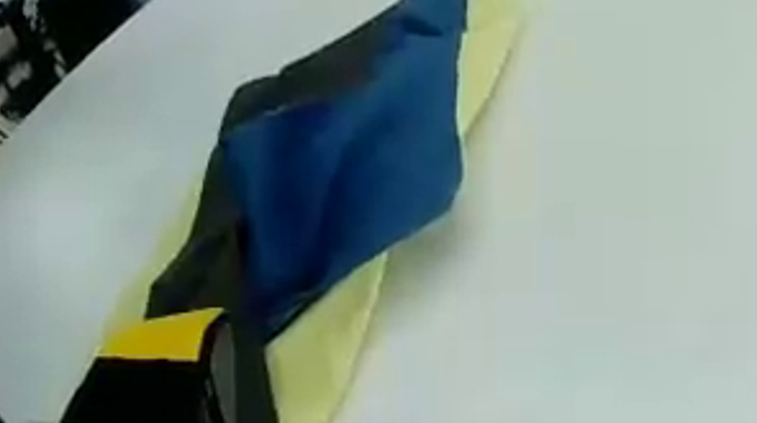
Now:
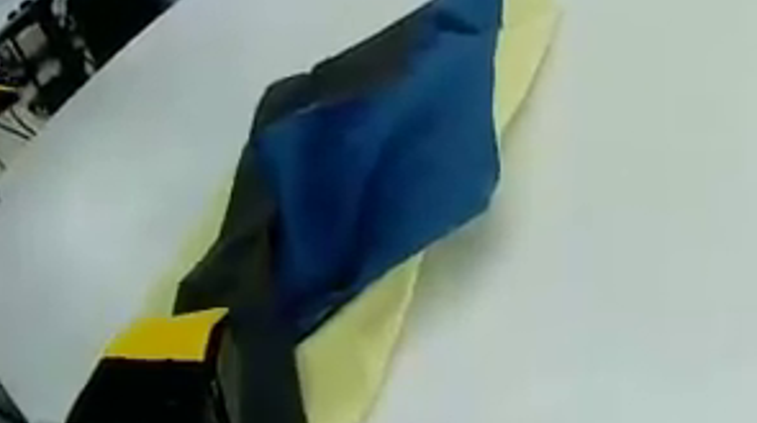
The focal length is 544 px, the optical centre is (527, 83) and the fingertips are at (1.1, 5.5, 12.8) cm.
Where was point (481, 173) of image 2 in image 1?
[443, 174]
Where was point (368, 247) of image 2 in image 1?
[333, 248]
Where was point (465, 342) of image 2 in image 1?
[431, 340]
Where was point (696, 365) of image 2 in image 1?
[669, 365]
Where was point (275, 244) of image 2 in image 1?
[244, 245]
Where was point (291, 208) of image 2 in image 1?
[258, 210]
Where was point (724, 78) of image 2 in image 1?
[688, 79]
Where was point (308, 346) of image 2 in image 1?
[277, 346]
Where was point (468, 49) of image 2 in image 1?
[432, 52]
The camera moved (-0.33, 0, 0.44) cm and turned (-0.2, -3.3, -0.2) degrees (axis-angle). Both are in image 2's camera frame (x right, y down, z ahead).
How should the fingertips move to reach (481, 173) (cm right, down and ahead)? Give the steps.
Match in image 1: (443, 174)
Lens distortion: small
With the camera's turn undone = (443, 174) rotated by (0.2, 3.3, 0.2) degrees = (475, 171)
Disparity in x = 475 - 481 = -6 px, too small to triangulate
Depth ≈ 24.5 cm
Right of the camera = (x - centre x) * depth / focal length = (481 - 527) * 24.5 / 544 = -2.1 cm
Down from the camera = (y - centre y) * depth / focal length = (173 - 83) * 24.5 / 544 = 4.1 cm
From the fingertips = (right, down, depth) - fingertips = (-2.1, 4.1, 24.5) - (1.1, 5.5, 12.8) = (-3.2, -1.4, 11.7) cm
Between the fingers? no
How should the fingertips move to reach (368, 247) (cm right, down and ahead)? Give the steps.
Match in image 1: (333, 248)
Lens distortion: too large to triangulate
Depth ≈ 21.4 cm
Right of the camera ≈ -6.7 cm
Down from the camera ≈ 6.9 cm
From the fingertips = (right, down, depth) - fingertips = (-6.7, 6.9, 21.4) - (1.1, 5.5, 12.8) = (-7.8, 1.4, 8.6) cm
Between the fingers? no
